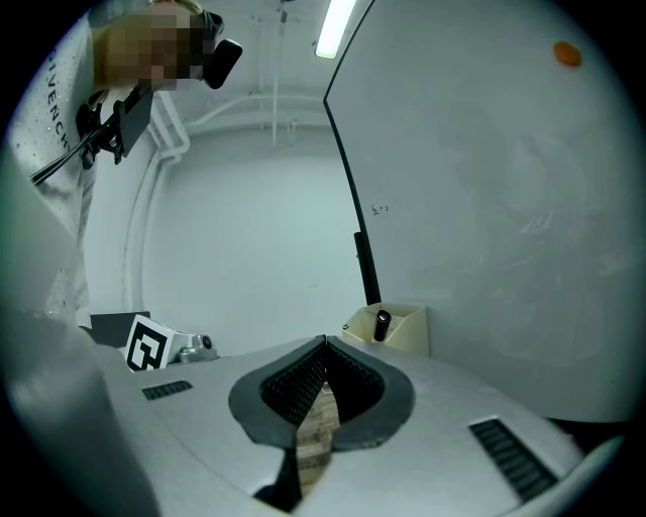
depth reading for the spot at <313, 164>	188.4 centimetres
closer one (the spot at <406, 131>, the spot at <449, 166>)	The spot at <449, 166>
depth at the spot at <366, 308>	29.6 centimetres
measured depth of the spot at <253, 187>	165.5 centimetres
the spot at <216, 273> camera depth	141.0 centimetres
the spot at <436, 348> / the spot at <253, 187> distance	205.7 centimetres
distance the spot at <313, 164> to the spot at <406, 131>	203.2 centimetres
